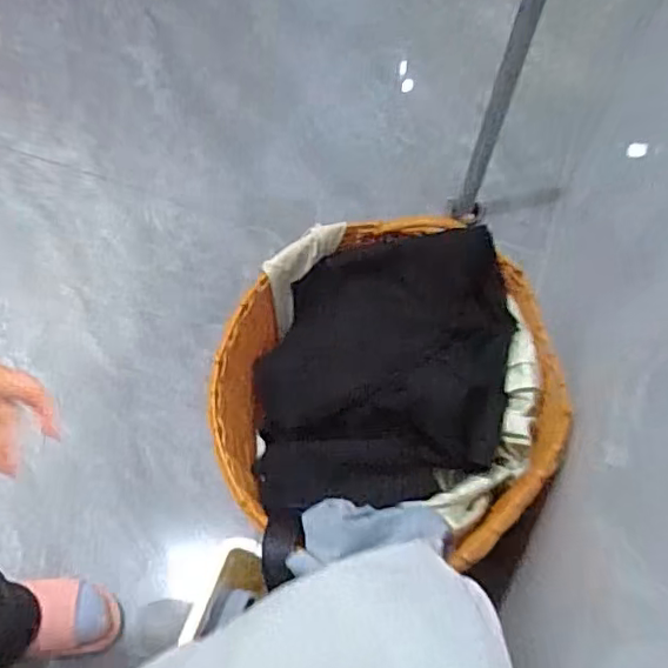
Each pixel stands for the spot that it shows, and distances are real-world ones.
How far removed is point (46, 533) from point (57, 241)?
587mm

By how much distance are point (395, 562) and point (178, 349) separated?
75.1 centimetres

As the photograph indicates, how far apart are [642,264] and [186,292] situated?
0.857 m

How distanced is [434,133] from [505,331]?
0.776 m

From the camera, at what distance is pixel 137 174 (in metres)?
1.422

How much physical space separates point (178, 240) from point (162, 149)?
269mm

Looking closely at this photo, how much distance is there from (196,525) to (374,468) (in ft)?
1.498

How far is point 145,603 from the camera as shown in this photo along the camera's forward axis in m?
1.022

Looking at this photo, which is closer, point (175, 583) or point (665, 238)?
point (175, 583)

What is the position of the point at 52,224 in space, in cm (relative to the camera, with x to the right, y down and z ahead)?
(-57.7, -22.5, 135.2)

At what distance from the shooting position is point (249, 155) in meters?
1.455

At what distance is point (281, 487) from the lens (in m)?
0.771

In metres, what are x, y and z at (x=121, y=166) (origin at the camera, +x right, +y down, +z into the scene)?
(-0.462, -0.364, 1.436)

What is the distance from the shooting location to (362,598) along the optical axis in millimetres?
532

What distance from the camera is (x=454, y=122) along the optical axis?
1.399m

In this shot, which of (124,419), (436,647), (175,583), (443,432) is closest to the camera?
(436,647)

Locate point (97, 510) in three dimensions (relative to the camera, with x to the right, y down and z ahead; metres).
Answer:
(-0.389, 0.290, 1.083)

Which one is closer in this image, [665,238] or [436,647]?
[436,647]

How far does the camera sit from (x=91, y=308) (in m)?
1.260

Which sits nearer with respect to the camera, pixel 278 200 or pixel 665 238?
pixel 665 238

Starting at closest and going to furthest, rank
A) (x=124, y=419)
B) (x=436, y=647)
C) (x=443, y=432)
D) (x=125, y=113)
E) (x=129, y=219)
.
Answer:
(x=436, y=647) < (x=443, y=432) < (x=124, y=419) < (x=129, y=219) < (x=125, y=113)

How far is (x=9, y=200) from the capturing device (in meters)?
1.392

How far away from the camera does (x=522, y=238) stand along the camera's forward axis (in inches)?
53.02
